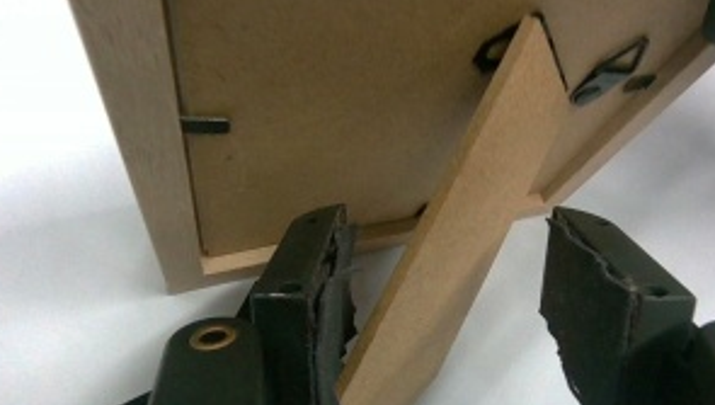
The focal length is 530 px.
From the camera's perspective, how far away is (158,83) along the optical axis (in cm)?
7.5

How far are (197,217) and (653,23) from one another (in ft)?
0.324

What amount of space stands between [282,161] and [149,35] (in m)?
0.040

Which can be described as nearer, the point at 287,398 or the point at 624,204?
the point at 287,398

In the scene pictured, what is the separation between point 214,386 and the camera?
0.200 ft

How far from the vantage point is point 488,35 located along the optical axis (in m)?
0.090

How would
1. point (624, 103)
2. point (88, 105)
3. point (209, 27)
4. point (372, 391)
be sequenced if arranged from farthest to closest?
point (88, 105)
point (624, 103)
point (372, 391)
point (209, 27)

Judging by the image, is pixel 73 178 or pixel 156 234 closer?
pixel 156 234

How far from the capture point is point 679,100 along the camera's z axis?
224 millimetres

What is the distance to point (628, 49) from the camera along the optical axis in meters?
0.105

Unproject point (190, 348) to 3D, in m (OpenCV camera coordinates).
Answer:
(-0.021, 0.019, 0.069)

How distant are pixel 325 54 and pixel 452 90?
0.030 metres

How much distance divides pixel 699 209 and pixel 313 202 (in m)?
0.151

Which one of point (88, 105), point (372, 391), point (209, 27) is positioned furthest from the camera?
point (88, 105)

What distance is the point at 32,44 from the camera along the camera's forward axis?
0.587 feet

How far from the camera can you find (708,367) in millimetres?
55

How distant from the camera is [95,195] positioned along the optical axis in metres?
0.150

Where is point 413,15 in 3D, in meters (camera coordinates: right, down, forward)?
(0.009, -0.028, 0.080)

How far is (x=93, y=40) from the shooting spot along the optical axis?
6.7 cm

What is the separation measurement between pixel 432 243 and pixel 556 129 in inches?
1.87

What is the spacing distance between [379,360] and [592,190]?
125 millimetres

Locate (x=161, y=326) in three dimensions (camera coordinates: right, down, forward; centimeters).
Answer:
(-4.8, 3.0, 13.1)

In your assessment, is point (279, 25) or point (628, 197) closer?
point (279, 25)
